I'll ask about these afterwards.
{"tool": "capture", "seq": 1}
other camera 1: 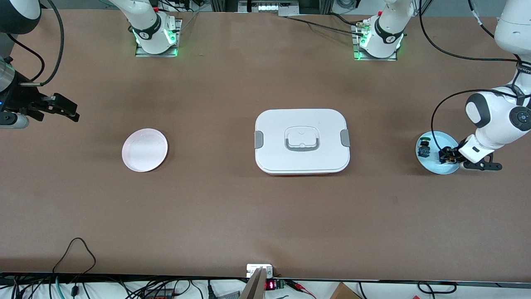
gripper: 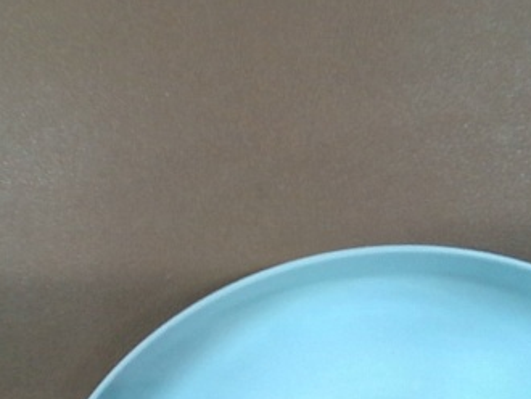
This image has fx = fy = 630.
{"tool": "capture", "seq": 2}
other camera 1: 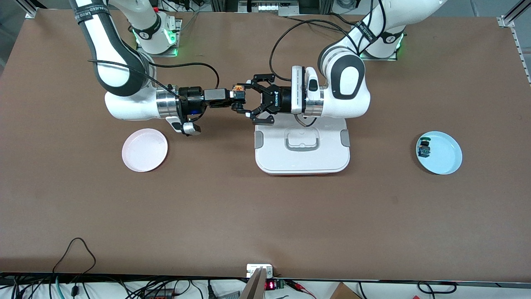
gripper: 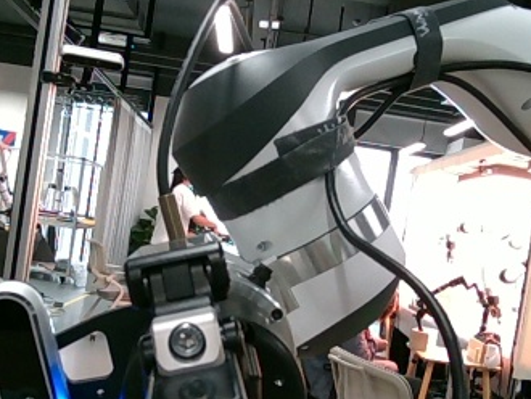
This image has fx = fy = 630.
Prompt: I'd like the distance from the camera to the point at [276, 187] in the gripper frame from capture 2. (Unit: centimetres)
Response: The camera is 38 centimeters from the point at [276, 187] in the gripper frame from capture 2.

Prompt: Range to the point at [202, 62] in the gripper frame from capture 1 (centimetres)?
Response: Estimated at 17 centimeters.

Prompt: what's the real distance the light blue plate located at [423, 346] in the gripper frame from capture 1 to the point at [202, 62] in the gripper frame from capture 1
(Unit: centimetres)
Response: They're about 9 centimeters apart.

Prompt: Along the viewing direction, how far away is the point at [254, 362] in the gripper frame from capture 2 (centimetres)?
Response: Approximately 21 centimeters.

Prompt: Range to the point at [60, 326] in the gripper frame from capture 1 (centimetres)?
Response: The point at [60, 326] in the gripper frame from capture 1 sits about 16 centimeters away.

